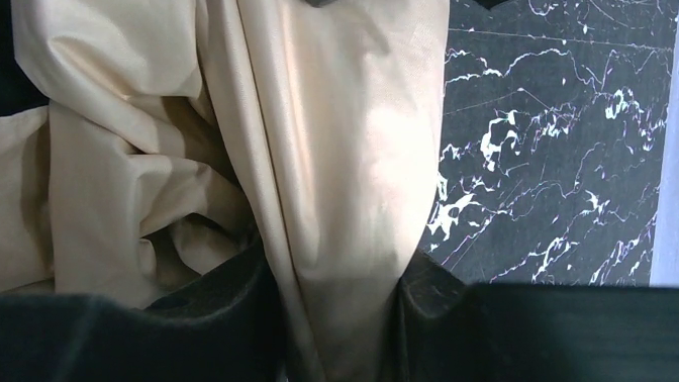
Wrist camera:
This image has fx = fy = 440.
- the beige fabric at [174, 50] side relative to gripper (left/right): left
